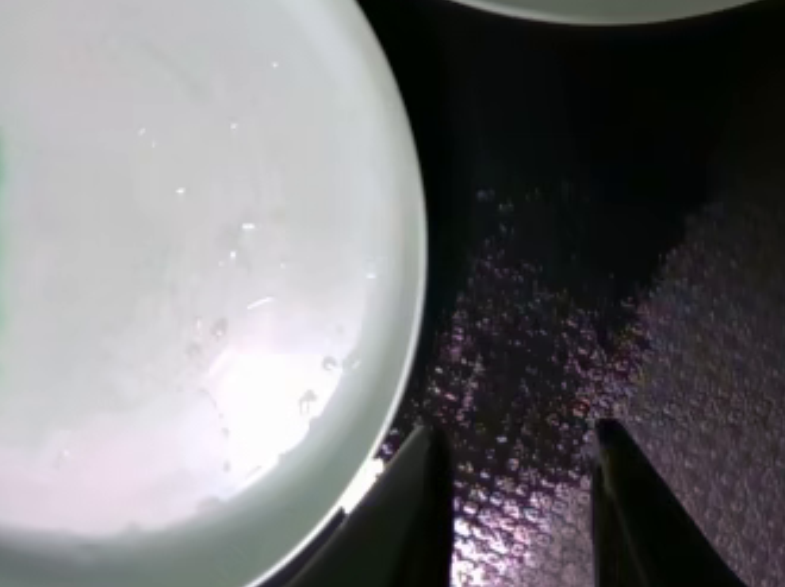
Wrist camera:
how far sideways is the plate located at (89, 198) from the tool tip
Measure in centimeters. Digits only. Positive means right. -9.7
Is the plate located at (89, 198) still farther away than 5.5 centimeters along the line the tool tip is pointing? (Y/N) Y
